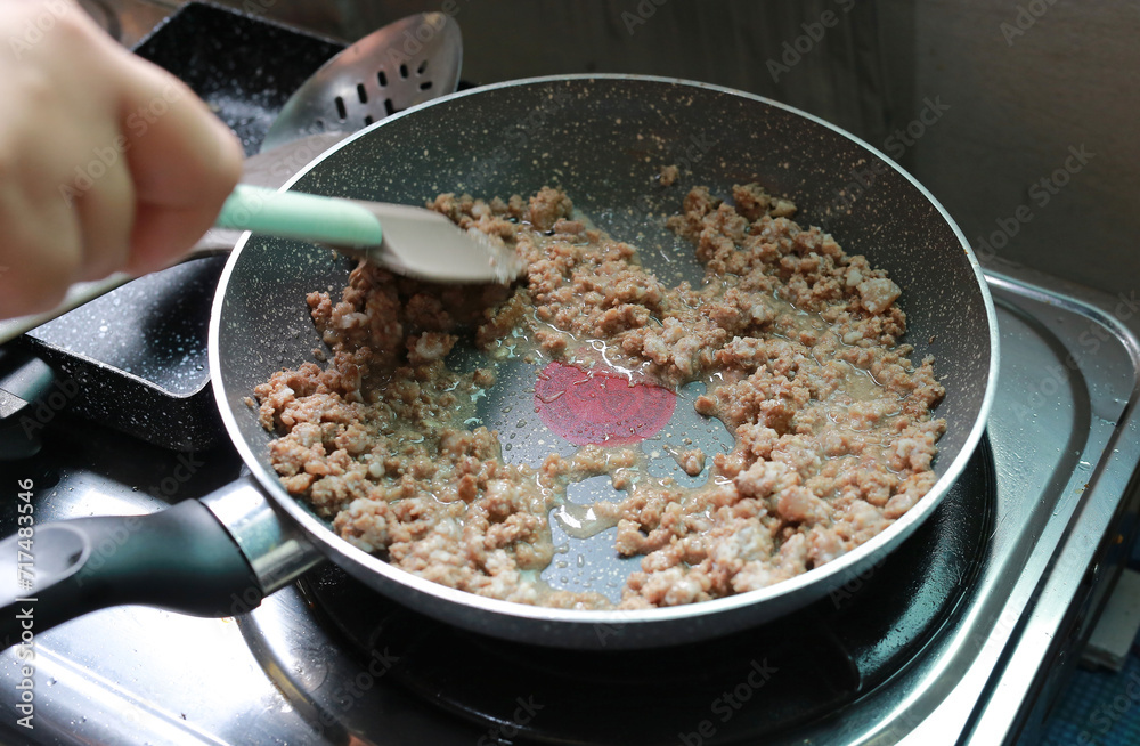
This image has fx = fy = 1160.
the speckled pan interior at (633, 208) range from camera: 18 in
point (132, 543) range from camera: 12 in
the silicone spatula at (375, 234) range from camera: 14 in
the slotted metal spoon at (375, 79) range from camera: 19 in
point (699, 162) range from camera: 18 in
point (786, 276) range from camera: 17 in
